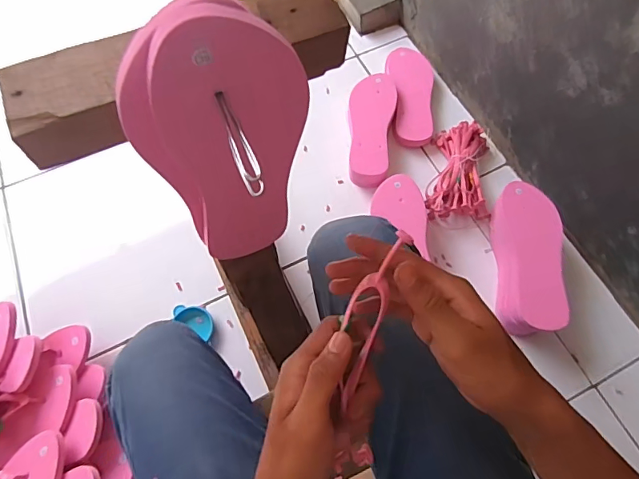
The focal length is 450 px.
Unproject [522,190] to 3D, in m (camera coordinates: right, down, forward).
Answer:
(0.346, -0.087, 0.752)

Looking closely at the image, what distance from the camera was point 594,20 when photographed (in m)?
0.579

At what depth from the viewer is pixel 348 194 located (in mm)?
853

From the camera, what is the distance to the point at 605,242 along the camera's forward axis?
29.23 inches

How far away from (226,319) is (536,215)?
0.543 meters

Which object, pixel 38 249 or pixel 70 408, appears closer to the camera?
pixel 70 408

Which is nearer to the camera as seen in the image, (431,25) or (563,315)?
(563,315)

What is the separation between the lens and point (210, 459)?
1.525ft

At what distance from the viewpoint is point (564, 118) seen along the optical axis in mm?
706

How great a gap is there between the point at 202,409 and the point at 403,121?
2.118ft

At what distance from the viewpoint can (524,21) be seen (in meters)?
0.692

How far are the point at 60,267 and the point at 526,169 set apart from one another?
87.5 centimetres

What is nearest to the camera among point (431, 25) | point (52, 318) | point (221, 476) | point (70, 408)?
point (221, 476)

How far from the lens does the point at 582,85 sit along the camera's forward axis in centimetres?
64.7

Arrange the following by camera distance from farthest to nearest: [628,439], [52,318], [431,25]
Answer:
1. [431,25]
2. [52,318]
3. [628,439]

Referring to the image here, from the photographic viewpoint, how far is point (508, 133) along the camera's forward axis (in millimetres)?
843

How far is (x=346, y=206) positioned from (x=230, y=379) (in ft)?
1.360

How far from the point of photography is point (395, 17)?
3.290 ft

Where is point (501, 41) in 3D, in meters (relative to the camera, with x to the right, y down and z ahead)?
(0.323, -0.355, 0.755)

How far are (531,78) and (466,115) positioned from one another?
0.184 m

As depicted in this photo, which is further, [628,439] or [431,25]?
[431,25]

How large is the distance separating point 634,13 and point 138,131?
61.1cm

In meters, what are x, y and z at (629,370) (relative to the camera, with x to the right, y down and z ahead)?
(0.483, 0.199, 0.718)
